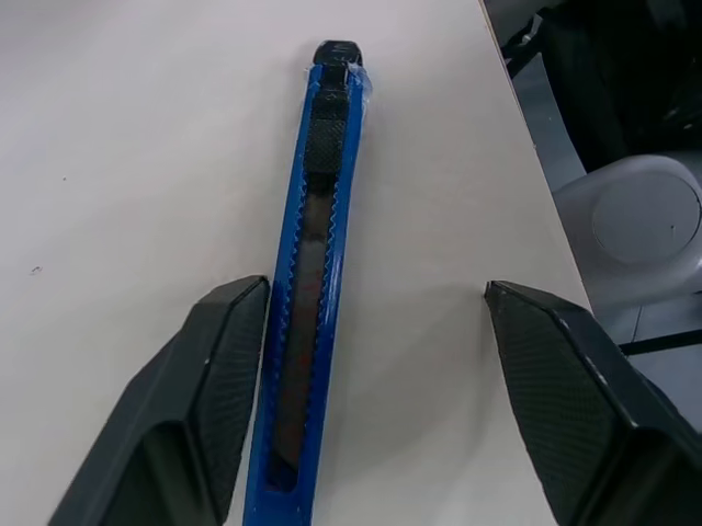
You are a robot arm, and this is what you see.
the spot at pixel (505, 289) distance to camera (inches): 4
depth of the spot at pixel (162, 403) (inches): 2
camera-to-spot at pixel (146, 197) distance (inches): 4
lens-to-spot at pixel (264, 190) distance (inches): 4
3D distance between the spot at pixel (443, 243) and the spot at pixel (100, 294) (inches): 3
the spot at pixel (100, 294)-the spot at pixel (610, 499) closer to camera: spot at pixel (610, 499)
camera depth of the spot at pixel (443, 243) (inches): 4
